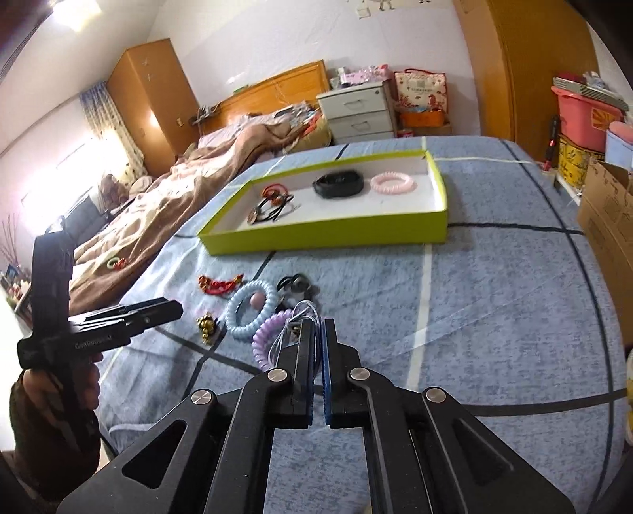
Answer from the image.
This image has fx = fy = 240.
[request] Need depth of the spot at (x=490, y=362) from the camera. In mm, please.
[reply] Around 107 millimetres.
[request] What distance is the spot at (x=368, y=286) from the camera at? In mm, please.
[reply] Around 183 millimetres.
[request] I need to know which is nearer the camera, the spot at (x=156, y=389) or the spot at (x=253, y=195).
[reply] The spot at (x=156, y=389).
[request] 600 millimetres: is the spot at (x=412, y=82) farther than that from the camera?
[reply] Yes.
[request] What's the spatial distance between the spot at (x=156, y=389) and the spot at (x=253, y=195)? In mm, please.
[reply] Around 313 millimetres.
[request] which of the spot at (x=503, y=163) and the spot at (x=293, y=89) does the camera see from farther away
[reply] The spot at (x=293, y=89).
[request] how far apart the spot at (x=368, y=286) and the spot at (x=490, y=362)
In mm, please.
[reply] Around 106 millimetres.
